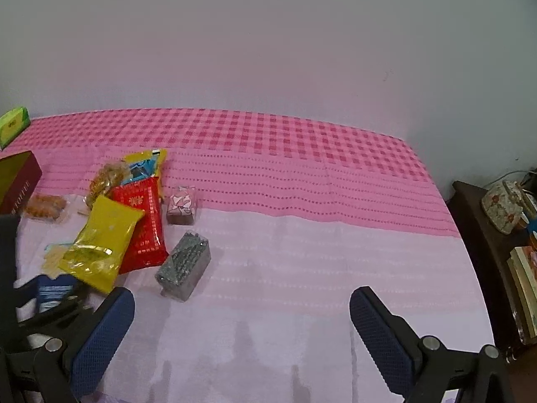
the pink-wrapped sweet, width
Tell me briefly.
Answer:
Maybe 3.5 cm.
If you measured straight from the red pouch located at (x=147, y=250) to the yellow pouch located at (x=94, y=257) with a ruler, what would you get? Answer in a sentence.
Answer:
That's roughly 6.0 cm.
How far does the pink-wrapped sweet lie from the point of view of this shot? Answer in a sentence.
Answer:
The depth is 30.6 cm.
